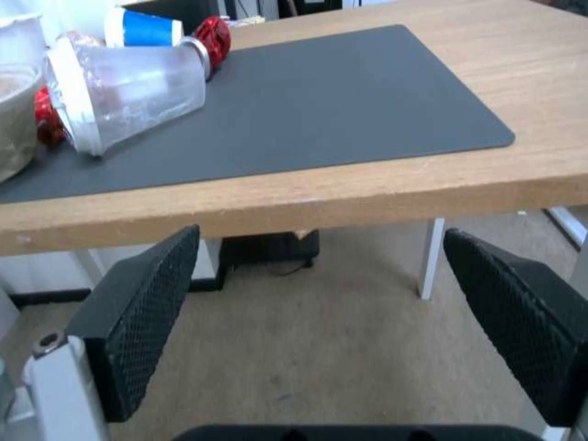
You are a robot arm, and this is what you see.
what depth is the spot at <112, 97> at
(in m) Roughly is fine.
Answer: ~0.28m
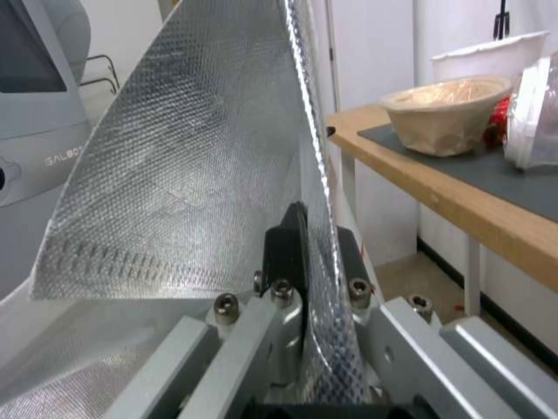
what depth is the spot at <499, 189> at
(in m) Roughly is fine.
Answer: ~0.28m
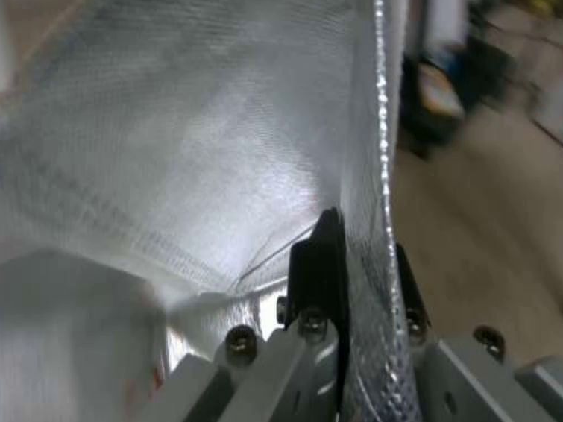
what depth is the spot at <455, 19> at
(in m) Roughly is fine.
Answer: ~0.98m
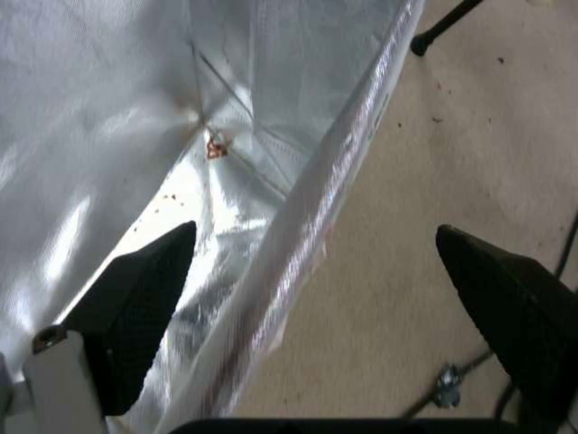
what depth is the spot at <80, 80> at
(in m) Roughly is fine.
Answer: ~0.26m
